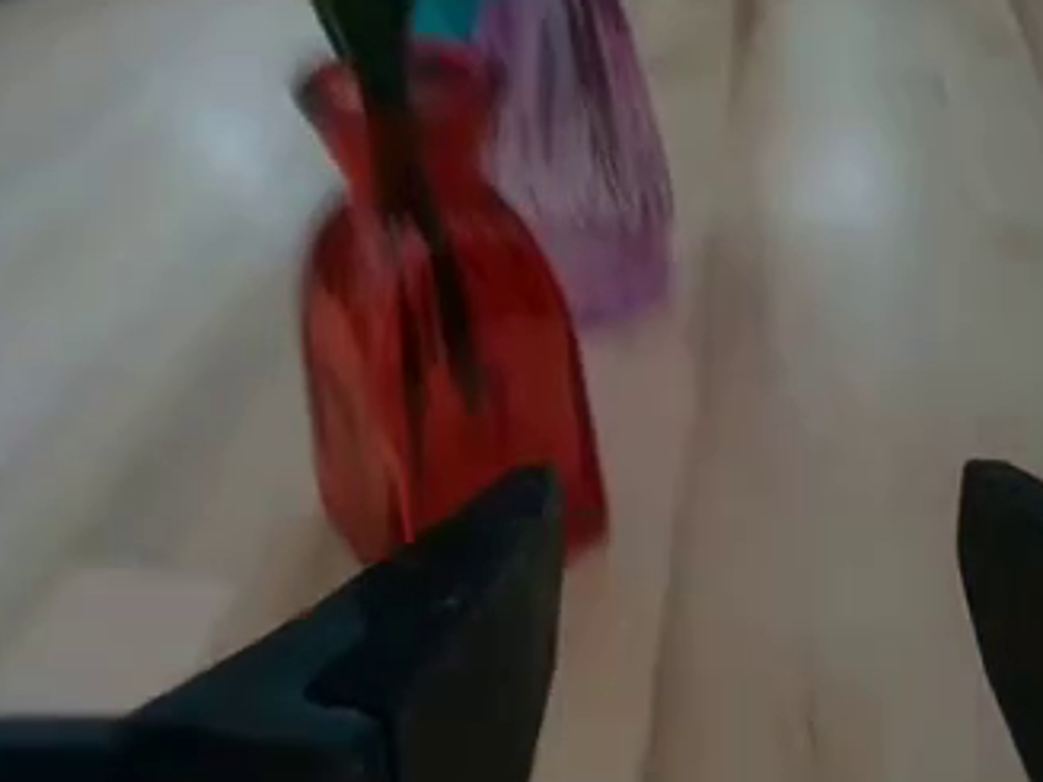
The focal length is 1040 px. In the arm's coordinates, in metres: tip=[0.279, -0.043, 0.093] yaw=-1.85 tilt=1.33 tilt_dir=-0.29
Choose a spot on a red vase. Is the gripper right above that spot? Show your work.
Red vase: at (432, 410)
Going straight down, the gripper lands: below the picture
Error right in the picture: about -0.054 m
Error up in the picture: about 0.077 m
Picture right, in the arm's axes = (cos(yaw), sin(yaw)) = (cos(-1.85), sin(-1.85)) = (-0.276, -0.961)
Picture up, in the arm's axes = (-sin(yaw), cos(yaw)) = (0.961, -0.276)
Move = error right * picture right + error up * picture up = -0.054 * (-0.276, -0.961) + 0.077 * (0.961, -0.276) = (0.089, 0.031) m
New position = tip + move = (0.279, -0.043) + (0.089, 0.031) = (0.368, -0.012) m
Length of the move = sqrt(0.089^2 + 0.031^2) = 0.094 m
Lined up (within 0.02 m)? 0.094 >= 0.02, so no
